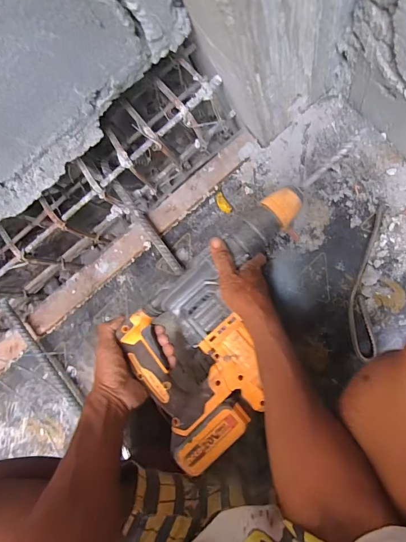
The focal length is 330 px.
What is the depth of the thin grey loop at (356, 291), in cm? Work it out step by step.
Edges: (378, 204), (369, 360)
Real size ≈ 27.7 cm
Apparent size = √((378 - 369)² + (360 - 204)²) = 156 px
Distance = focal length × real size / apparent size = 330 × 27.7 / 156 = 58.6 cm
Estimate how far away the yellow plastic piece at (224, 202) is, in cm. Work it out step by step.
Edges: (216, 193), (230, 212)
Real size ≈ 4.7 cm
Apparent size = √((230 - 216)² + (212 - 193)²) = 24 px
Distance = focal length × real size / apparent size = 330 × 4.7 / 24 = 64.6 cm
